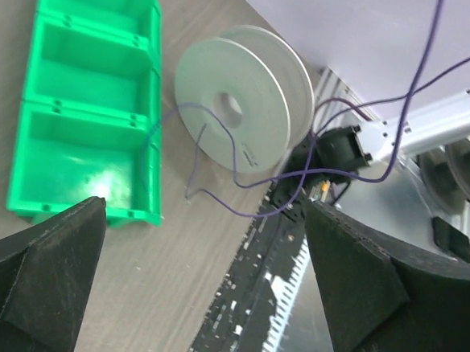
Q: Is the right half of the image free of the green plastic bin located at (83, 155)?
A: Yes
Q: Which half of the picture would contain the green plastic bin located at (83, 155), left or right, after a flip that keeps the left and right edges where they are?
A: Left
